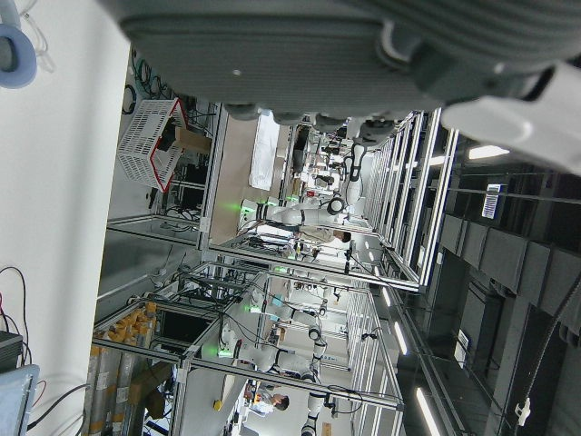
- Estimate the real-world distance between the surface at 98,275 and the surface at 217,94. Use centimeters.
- Around 108.5 cm
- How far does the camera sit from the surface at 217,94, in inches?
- Around 4.4 in
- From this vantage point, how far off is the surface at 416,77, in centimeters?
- Around 9.0 cm
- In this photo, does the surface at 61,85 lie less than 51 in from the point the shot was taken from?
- Yep
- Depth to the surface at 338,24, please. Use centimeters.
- Around 8.3 cm
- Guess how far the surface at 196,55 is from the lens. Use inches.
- Around 3.9 in
